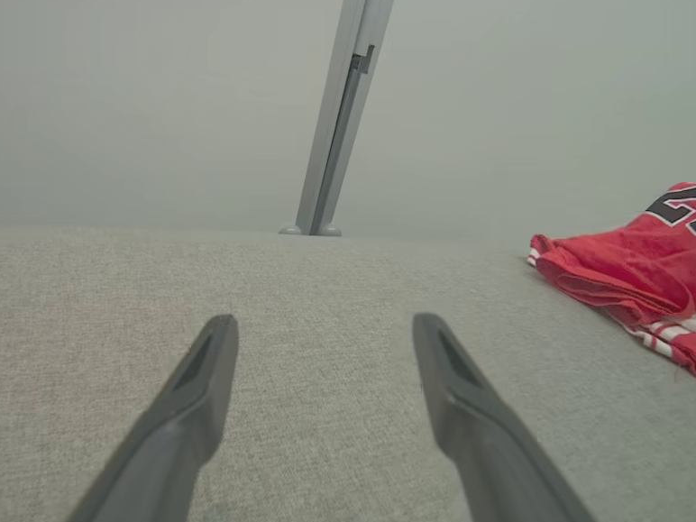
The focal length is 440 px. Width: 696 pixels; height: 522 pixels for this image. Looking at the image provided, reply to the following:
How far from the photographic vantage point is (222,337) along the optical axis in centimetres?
9.5

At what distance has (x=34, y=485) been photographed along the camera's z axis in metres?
0.132

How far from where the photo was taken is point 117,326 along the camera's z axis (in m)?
0.205

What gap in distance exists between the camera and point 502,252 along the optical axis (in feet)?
1.459

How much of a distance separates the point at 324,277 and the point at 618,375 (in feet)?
0.632

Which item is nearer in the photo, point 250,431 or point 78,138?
point 250,431

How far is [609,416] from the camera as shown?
0.781 ft

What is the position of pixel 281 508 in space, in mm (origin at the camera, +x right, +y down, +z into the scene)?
(-22, 83, 147)

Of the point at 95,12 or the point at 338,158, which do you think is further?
the point at 338,158

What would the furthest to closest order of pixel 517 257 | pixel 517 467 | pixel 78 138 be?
1. pixel 78 138
2. pixel 517 257
3. pixel 517 467

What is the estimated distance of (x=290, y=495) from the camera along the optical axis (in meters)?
0.152

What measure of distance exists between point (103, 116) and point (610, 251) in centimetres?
54.2

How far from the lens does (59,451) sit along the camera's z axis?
14.4cm

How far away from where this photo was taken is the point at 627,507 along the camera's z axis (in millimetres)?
187

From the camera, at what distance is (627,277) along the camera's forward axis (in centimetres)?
35.3

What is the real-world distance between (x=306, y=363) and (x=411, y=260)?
0.176 metres

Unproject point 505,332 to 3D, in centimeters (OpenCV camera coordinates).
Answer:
(10.1, 4.6, 28.9)

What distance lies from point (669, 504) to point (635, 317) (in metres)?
0.175

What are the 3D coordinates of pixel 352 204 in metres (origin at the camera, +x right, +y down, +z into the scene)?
(0.008, -0.091, 0.730)

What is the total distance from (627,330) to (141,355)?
33.5 centimetres

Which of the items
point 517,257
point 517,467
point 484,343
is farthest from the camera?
point 517,257

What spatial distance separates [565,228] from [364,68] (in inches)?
22.65
